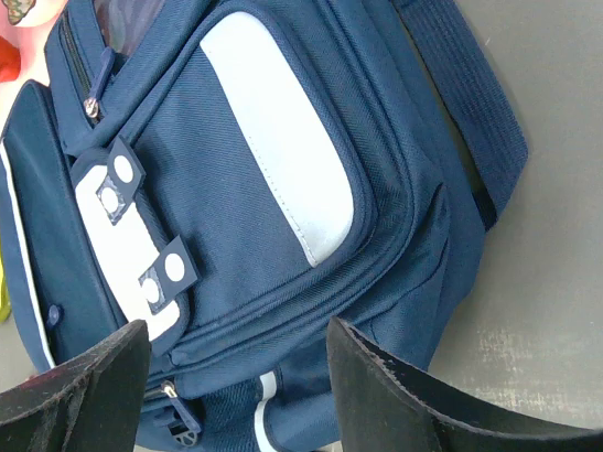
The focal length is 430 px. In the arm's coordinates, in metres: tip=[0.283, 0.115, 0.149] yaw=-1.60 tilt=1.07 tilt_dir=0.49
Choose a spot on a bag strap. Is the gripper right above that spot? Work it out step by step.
Bag strap: at (472, 93)
Going straight down, the gripper lands at: (315, 315)
Error right in the picture: about 0.042 m
Error up in the picture: about 0.109 m
Picture right, in the arm's axes = (cos(yaw), sin(yaw)) = (cos(-1.60), sin(-1.60)) = (-0.029, -1.000)
Picture up, in the arm's axes = (-sin(yaw), cos(yaw)) = (1.000, -0.029)
Move = error right * picture right + error up * picture up = 0.042 * (-0.029, -1.000) + 0.109 * (1.000, -0.029) = (0.108, -0.045) m
Target = tip + move = (0.283, 0.115) + (0.108, -0.045) = (0.391, 0.070) m
Length of the move = sqrt(0.108^2 + (-0.045)^2) = 0.117 m
Lined up (within 0.02 m)? 0.117 >= 0.02, so no
